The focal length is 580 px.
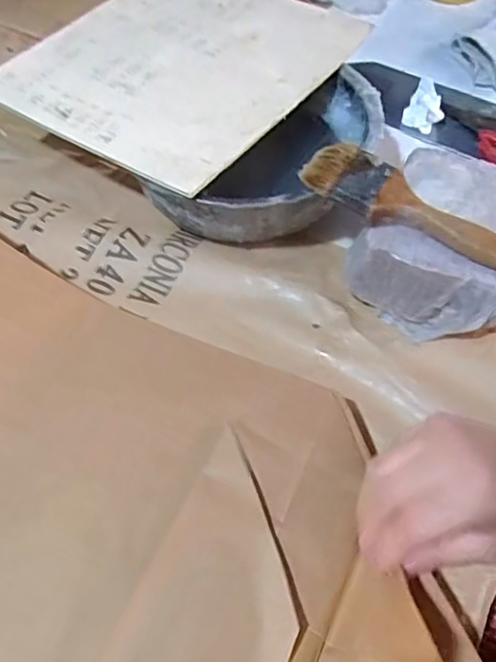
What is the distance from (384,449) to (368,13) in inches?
24.38

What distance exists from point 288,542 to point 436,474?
0.089m

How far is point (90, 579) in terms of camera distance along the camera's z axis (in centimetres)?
30.2

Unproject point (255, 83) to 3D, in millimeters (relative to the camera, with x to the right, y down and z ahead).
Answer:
(6, -211, 507)

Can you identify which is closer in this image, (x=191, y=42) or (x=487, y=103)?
(x=191, y=42)

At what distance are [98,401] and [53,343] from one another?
0.178 ft

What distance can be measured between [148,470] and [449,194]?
0.311 meters

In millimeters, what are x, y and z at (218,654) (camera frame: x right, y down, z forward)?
(-14, 160, 279)

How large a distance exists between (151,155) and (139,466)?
24.3 centimetres

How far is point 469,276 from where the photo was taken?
15.87 inches

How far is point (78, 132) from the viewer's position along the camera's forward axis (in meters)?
0.465

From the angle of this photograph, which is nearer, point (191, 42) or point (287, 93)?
point (287, 93)

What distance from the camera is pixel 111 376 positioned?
14.91 inches

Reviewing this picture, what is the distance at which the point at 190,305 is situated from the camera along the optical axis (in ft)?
1.530

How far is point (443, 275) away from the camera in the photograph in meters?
0.405

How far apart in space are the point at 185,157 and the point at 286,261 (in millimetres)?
115

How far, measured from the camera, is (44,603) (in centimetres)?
29.6

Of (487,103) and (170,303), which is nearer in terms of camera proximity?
(170,303)

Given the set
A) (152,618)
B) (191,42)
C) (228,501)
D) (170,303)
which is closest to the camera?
(152,618)

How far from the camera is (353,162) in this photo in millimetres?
425

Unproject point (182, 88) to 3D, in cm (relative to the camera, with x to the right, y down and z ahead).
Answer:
(-5.6, -20.6, 50.4)

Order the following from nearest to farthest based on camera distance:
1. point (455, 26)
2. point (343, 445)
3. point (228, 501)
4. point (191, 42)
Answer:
point (228, 501)
point (343, 445)
point (191, 42)
point (455, 26)

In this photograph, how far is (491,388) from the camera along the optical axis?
16.48 inches
